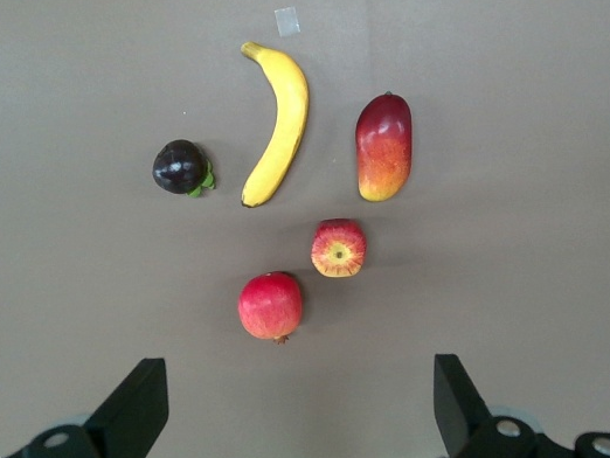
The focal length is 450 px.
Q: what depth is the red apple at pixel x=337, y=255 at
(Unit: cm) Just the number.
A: 51.2
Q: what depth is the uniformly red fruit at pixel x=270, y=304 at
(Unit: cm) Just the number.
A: 52.5
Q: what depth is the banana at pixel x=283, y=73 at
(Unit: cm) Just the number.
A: 50.7
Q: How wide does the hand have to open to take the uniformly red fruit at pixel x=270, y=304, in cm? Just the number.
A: 7.3
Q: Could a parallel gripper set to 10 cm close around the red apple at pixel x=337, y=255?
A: Yep.
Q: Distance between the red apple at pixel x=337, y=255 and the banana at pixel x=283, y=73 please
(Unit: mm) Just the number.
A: 213
